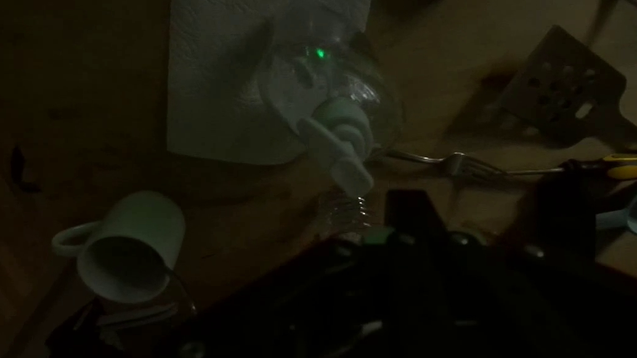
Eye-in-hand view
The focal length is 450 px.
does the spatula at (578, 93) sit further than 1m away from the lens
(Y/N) N
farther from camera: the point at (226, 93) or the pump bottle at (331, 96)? the point at (226, 93)
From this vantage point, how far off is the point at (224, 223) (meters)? roughly 0.511m
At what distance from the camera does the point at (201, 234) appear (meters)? roughly 0.517m
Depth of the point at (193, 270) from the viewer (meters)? roughly 0.541m
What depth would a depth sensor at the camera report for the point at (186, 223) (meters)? roughly 0.508m
